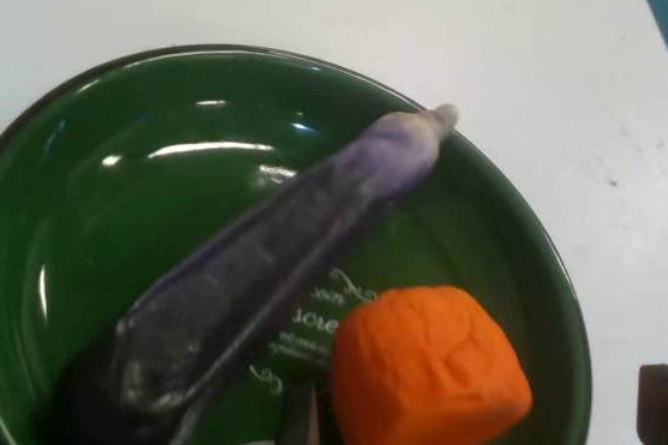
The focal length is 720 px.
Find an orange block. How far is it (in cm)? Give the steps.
Pixel: (428, 382)
Edges: (338, 424), (503, 330)
Size in the image = sqrt((503 - 338)**2 + (424 - 330)**2) = 190 px
Physical size ~ 6.3 cm
Distance = focal length * physical size / size in the image = 720 * 6.3 / 190 = 23.9 cm
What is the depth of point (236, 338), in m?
0.229
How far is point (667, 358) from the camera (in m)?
0.341
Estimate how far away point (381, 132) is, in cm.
29.7
